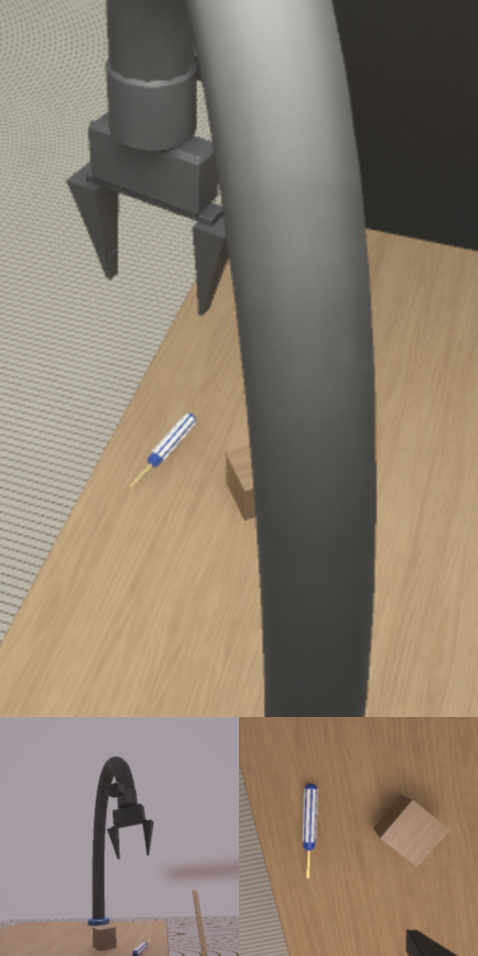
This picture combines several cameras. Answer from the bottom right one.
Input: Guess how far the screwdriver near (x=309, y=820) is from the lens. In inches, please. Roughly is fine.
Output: Approximately 14 inches.
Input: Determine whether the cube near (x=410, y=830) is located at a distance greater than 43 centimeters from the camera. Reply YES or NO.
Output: NO.
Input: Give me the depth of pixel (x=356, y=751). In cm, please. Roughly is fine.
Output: Approximately 35 centimeters.
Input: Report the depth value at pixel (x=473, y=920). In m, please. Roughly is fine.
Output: Approximately 0.40 meters.
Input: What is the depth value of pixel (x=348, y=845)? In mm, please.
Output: Approximately 369 millimeters.
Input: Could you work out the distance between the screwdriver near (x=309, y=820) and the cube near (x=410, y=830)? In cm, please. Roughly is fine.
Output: Approximately 10 centimeters.
